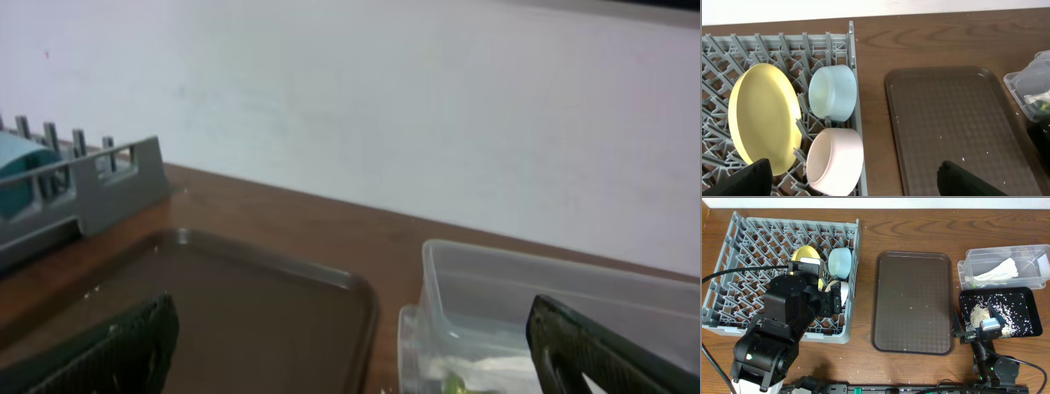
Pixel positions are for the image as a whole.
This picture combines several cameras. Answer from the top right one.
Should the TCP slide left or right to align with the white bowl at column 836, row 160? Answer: left
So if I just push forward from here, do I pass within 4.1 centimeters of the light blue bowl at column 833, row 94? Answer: no
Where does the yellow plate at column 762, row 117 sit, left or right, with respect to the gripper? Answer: left
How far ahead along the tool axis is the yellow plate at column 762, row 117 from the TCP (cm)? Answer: 21.6 centimeters
